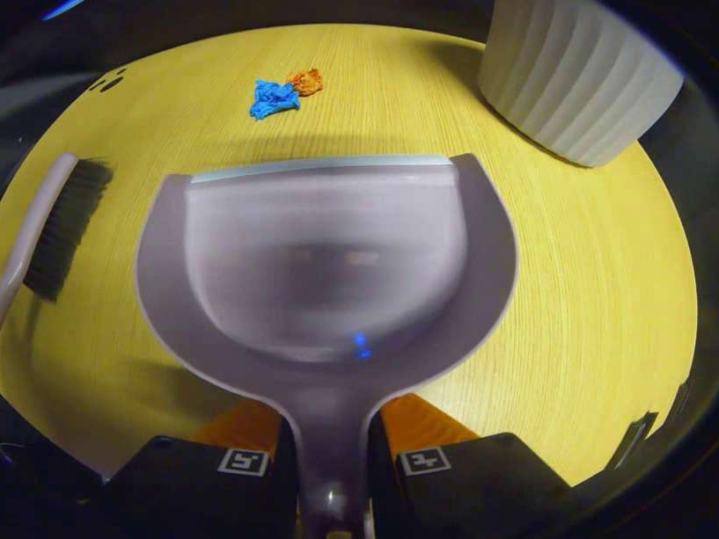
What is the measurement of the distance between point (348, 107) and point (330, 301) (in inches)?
7.51

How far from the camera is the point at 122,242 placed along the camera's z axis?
162 millimetres

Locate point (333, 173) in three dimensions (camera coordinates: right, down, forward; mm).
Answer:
(-16, -67, 165)

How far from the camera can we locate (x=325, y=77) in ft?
0.748

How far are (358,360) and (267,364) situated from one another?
4.9cm

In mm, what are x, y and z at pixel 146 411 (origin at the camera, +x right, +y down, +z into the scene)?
(-138, 112, 125)

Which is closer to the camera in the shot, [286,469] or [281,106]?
[286,469]

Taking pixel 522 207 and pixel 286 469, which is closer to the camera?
pixel 286 469

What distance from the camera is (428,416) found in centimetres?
10.1

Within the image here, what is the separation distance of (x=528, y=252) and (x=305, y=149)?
7.23 inches

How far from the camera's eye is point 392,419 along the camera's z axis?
9.9 cm

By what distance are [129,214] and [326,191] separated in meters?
0.166

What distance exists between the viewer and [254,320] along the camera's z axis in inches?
5.89

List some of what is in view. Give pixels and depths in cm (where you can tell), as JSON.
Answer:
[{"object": "ribbed white garbage bin", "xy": [572, 85]}, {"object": "pale lilac dustpan", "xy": [326, 261], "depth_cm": 16.0}, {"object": "yellow desktop", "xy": [585, 287]}, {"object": "small broom", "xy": [40, 239]}]

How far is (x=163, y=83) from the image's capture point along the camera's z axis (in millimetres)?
236

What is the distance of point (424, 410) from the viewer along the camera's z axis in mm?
106

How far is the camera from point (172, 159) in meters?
0.188
